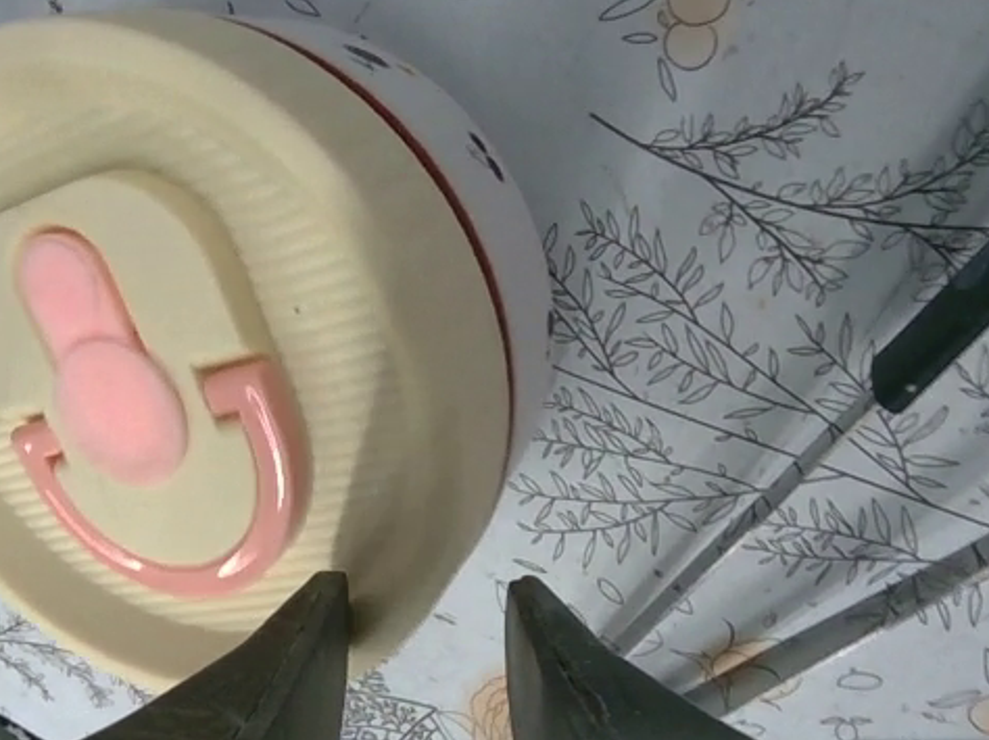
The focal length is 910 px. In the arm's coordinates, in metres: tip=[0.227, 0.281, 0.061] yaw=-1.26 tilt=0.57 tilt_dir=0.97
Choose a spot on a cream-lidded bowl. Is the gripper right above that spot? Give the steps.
Cream-lidded bowl: at (193, 265)
Spot straight below the gripper: (427, 594)
Gap right in the image: about -0.029 m
Gap up in the image: about 0.053 m
Image right, in the arm's axes = (cos(yaw), sin(yaw)) = (cos(-1.26), sin(-1.26)) = (0.306, -0.952)
Image up, in the arm's axes = (-sin(yaw), cos(yaw)) = (0.952, 0.306)
Move = gap right * image right + gap up * image up = -0.029 * (0.306, -0.952) + 0.053 * (0.952, 0.306) = (0.042, 0.044) m
New position = tip + move = (0.227, 0.281) + (0.042, 0.044) = (0.269, 0.325) m
Length of the move = sqrt(0.042^2 + 0.044^2) = 0.061 m
Lined up (within 0.02 m)? 0.061 >= 0.02, so no
